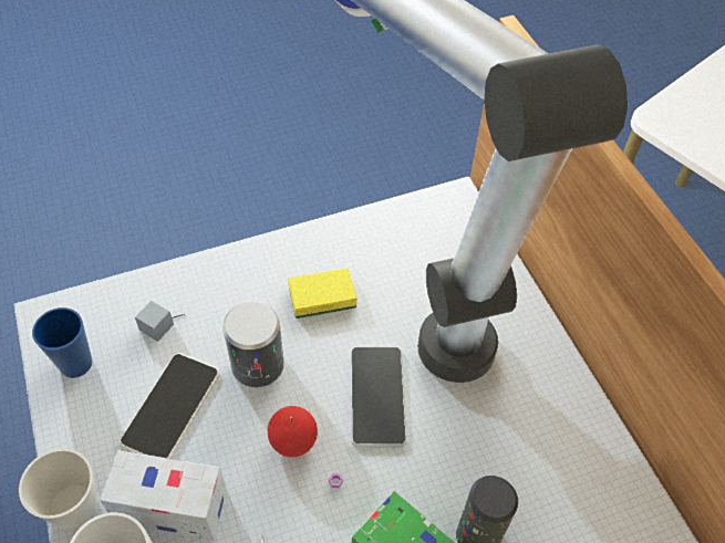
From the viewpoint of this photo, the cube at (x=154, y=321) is 112.6cm away.
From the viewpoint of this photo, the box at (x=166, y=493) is 93.5cm away.
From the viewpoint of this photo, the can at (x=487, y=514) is 87.6cm away.
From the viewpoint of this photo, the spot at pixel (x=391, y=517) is 94.4cm away.
